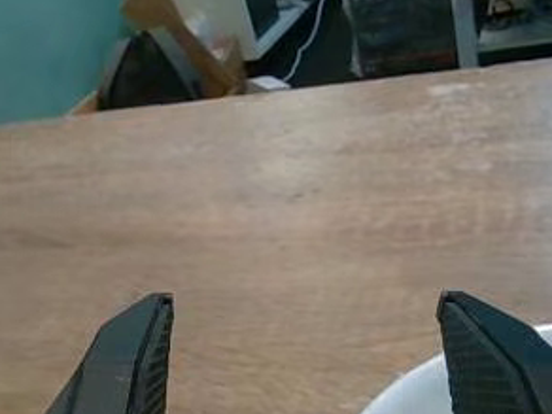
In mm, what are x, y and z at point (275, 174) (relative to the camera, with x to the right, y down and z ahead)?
(-2, -22, 511)

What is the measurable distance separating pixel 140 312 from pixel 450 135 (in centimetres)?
42.7

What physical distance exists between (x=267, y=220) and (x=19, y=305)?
0.16m

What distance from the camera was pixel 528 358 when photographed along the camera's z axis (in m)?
0.09

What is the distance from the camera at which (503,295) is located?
0.35m

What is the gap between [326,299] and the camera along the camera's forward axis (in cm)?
37.5

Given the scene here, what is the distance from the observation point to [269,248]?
430mm

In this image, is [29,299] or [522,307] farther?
[29,299]

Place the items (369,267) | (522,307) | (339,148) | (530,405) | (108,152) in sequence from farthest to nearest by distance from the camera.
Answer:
(108,152)
(339,148)
(369,267)
(522,307)
(530,405)

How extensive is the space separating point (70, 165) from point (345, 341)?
0.35 metres

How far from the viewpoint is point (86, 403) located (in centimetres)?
7.9

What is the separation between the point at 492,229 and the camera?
15.53 inches

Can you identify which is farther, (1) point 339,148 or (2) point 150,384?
(1) point 339,148

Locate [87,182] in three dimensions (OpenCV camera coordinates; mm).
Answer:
(-147, -19, 583)

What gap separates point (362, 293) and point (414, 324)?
1.44 inches

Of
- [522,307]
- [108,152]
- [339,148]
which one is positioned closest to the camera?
[522,307]

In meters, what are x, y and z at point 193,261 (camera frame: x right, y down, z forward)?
(-0.048, 0.031, 0.438)

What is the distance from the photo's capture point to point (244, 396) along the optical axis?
1.077 ft

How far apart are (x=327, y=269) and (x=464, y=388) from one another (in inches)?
11.64

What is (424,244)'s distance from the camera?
0.40 metres

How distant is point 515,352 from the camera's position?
0.294 ft

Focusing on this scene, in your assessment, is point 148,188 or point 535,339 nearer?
point 535,339

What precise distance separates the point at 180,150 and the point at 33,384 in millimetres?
260
